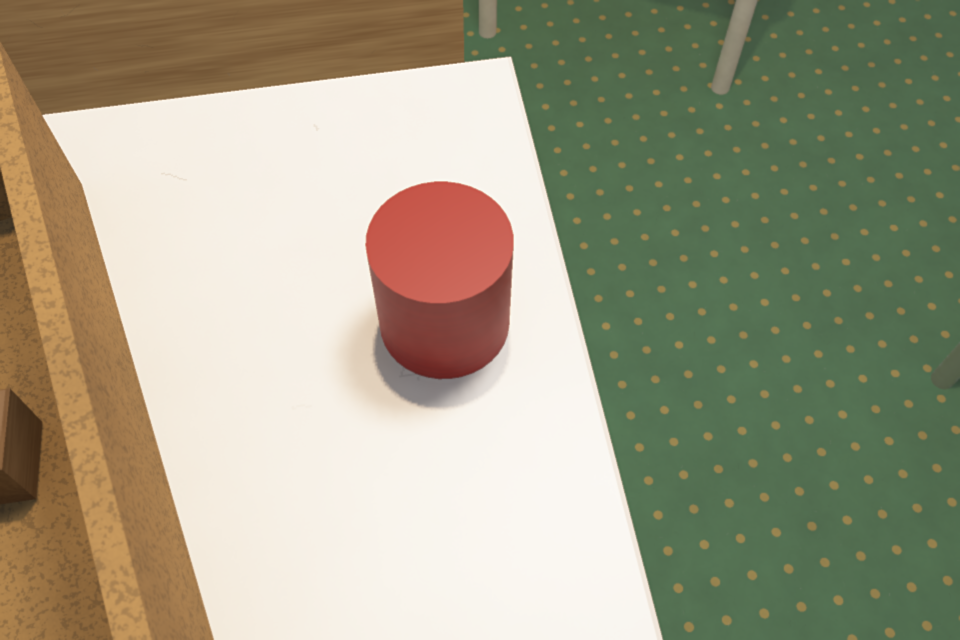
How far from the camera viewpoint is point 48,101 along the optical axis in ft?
2.082

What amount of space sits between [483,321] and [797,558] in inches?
36.43

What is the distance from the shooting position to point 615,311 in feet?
4.155

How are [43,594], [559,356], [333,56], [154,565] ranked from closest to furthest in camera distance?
[154,565]
[43,594]
[559,356]
[333,56]

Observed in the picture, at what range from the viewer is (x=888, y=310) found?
126.7cm

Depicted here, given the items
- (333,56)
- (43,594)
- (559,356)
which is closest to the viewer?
(43,594)

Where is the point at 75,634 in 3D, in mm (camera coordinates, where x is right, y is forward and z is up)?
(-116, 273, -91)

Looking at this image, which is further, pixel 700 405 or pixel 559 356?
pixel 700 405

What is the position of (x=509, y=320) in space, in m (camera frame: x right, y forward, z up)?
(0.010, 0.323, 0.000)

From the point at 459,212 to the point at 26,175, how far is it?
12.4 centimetres

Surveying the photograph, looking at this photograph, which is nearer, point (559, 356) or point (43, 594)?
point (43, 594)

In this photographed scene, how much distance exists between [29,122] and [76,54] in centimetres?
34.8

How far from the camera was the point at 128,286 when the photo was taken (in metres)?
0.337

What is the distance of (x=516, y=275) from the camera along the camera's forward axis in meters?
0.339

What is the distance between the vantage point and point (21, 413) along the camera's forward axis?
0.291 metres

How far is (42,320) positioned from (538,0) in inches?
56.84

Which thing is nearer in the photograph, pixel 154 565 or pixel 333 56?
pixel 154 565

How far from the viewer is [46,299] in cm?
24.6

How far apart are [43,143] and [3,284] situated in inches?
2.30

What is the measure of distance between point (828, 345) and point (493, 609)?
1.062 m

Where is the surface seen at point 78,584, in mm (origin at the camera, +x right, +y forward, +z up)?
(-119, 281, -78)

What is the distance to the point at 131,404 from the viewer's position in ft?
0.940

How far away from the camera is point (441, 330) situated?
29.0 cm
